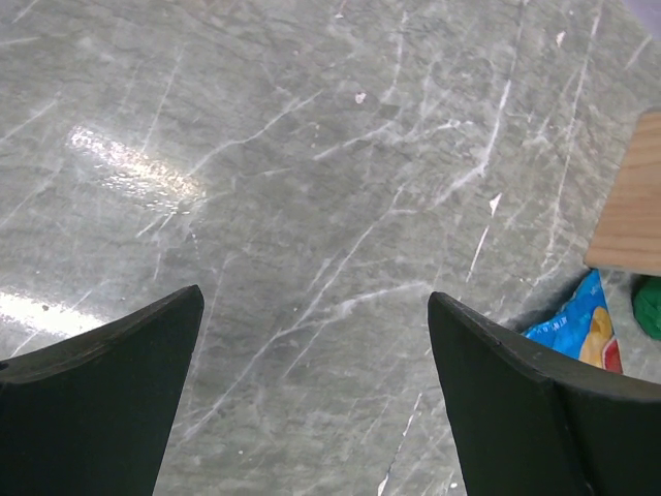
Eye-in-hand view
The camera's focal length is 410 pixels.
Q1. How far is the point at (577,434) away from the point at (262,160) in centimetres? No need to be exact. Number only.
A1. 29

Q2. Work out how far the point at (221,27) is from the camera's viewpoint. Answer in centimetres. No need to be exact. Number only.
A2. 30

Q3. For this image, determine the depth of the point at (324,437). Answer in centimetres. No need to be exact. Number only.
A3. 36

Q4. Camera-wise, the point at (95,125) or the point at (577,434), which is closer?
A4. point at (577,434)

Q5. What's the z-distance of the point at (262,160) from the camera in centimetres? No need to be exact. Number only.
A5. 32

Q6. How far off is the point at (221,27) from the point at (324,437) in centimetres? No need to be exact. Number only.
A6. 35

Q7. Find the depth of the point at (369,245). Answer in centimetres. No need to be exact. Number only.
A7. 36

